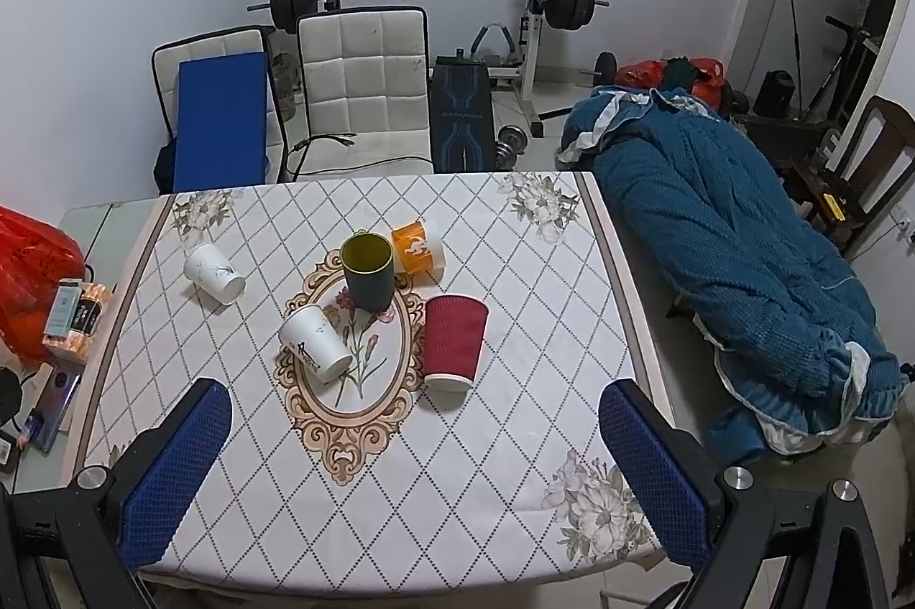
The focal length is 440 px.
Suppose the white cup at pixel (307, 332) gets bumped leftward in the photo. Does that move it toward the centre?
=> no
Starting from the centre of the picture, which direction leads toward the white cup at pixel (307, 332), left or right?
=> left
